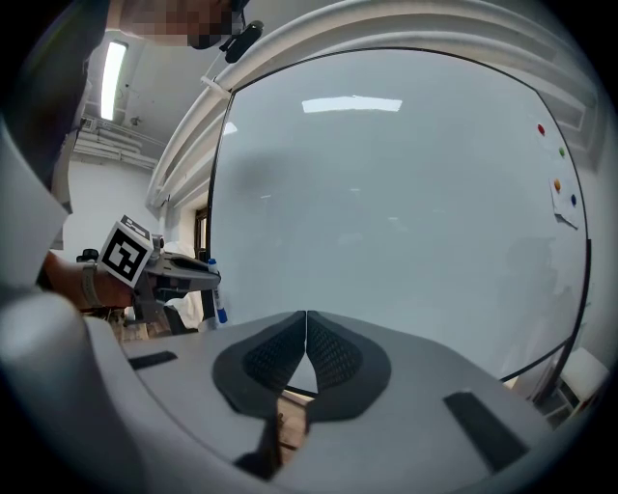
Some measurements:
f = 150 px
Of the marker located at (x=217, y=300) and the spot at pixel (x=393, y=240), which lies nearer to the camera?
The spot at pixel (x=393, y=240), it seems.

